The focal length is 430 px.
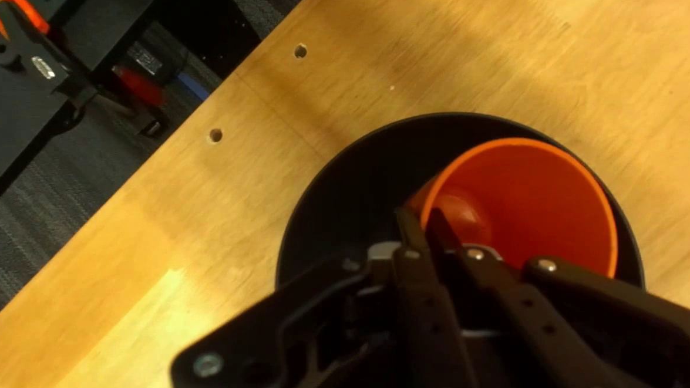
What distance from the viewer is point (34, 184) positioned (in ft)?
3.788

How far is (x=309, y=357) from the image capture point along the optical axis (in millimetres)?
103

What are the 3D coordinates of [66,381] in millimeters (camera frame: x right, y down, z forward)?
(-192, 130, 298)

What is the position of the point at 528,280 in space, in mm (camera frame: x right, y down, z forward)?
(50, 24, 119)

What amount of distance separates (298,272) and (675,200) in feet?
0.757

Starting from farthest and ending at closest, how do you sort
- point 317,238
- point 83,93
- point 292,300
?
point 83,93, point 317,238, point 292,300

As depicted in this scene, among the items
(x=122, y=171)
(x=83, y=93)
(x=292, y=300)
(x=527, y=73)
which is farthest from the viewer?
(x=122, y=171)

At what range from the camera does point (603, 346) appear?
0.107 meters

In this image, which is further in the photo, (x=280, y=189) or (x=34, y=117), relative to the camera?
(x=34, y=117)

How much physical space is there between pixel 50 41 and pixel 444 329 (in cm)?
35.0

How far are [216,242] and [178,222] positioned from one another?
3.1cm

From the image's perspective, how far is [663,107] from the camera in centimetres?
26.9

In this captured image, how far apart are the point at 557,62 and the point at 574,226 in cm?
14.5

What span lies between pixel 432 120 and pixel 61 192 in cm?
122.8

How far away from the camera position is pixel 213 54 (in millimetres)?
565

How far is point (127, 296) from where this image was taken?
29.8cm

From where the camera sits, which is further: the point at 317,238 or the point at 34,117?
the point at 34,117

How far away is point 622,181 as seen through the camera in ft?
0.879

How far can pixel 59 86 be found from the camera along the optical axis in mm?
282

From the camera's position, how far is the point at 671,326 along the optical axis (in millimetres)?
96

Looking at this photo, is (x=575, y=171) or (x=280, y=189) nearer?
(x=575, y=171)

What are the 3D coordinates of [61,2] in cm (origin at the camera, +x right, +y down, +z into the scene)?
(-21.4, -14.5, 32.4)
